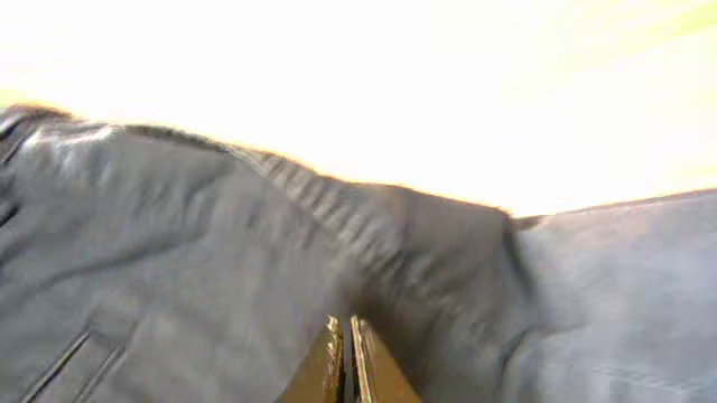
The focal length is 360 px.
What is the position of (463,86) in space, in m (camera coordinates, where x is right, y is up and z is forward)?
(0.077, 0.081, 0.258)

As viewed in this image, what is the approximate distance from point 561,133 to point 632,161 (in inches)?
1.48

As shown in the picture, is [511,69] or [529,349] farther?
[511,69]

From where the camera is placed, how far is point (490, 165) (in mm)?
216

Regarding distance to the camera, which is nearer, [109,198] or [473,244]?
[473,244]

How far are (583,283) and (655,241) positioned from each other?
0.031m

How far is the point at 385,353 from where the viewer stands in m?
0.072

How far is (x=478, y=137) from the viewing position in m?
0.229

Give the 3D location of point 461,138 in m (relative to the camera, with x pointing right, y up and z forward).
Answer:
(0.070, 0.041, 0.239)

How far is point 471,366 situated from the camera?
0.174m

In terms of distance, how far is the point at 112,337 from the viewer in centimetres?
23.9

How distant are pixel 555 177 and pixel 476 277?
0.211ft

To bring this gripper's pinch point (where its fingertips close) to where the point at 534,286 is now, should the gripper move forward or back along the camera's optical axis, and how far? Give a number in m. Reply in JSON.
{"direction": "forward", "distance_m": 0.074}

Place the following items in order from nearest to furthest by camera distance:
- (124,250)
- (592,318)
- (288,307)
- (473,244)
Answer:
(592,318)
(473,244)
(288,307)
(124,250)

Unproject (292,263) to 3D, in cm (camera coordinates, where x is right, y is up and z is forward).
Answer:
(-4.1, -4.2, 24.1)

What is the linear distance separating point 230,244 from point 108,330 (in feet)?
0.318

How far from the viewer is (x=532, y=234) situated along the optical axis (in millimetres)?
179

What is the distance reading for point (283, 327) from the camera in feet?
0.727

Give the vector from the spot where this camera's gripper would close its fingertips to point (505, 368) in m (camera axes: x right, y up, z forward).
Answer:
(0.069, -0.042, 0.070)

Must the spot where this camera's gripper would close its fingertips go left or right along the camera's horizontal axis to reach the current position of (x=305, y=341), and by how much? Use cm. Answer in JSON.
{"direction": "left", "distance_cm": 2.9}

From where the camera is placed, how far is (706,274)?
0.417 ft

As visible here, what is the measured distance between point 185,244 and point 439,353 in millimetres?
192

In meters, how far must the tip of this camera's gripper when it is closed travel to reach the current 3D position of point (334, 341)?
0.021

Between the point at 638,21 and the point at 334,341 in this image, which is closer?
the point at 334,341

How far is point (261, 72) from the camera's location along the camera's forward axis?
37.9 centimetres

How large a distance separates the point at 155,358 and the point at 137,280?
61 millimetres

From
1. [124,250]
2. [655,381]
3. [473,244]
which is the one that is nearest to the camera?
[655,381]
